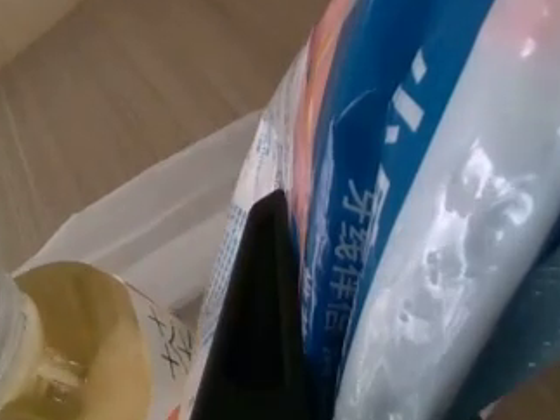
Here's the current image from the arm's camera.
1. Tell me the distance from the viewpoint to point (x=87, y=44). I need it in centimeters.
That's 52.3 cm.
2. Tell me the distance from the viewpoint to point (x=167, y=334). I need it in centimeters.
That's 17.0 cm.
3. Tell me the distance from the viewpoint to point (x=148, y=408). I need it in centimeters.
That's 14.9 cm.
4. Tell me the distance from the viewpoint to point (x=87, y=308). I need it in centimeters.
That's 15.3 cm.
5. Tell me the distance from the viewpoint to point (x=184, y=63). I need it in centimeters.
That's 45.6 cm.
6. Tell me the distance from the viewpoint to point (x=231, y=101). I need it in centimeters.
That's 41.2 cm.
